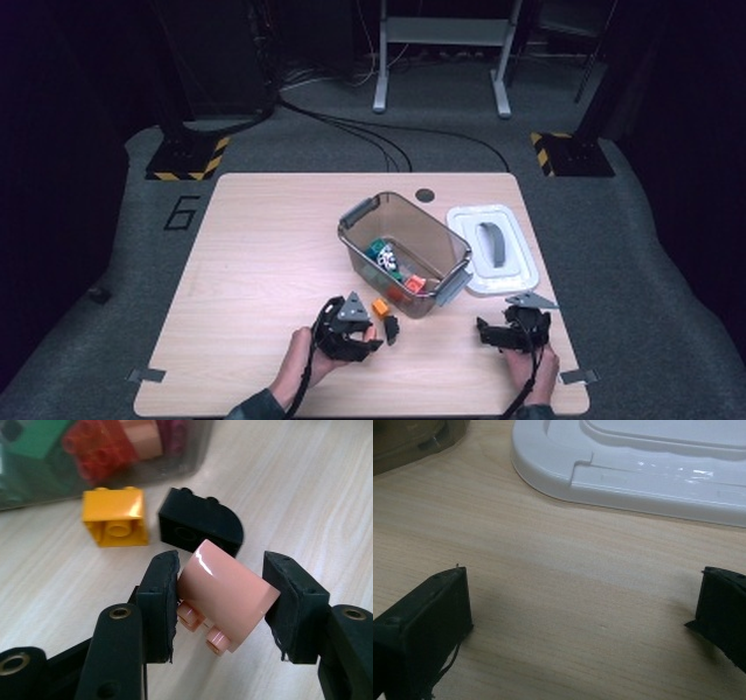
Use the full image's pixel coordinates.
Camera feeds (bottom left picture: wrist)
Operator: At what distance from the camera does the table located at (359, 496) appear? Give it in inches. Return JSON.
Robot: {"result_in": 7.2}
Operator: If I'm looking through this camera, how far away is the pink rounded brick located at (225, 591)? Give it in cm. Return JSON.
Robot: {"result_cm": 8.9}
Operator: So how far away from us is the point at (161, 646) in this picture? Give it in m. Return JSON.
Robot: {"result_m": 0.078}
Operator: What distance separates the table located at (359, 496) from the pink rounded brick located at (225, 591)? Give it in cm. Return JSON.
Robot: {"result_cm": 16.1}
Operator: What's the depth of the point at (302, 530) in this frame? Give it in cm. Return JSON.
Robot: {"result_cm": 17.0}
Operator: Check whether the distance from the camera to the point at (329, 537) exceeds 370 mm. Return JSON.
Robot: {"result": false}
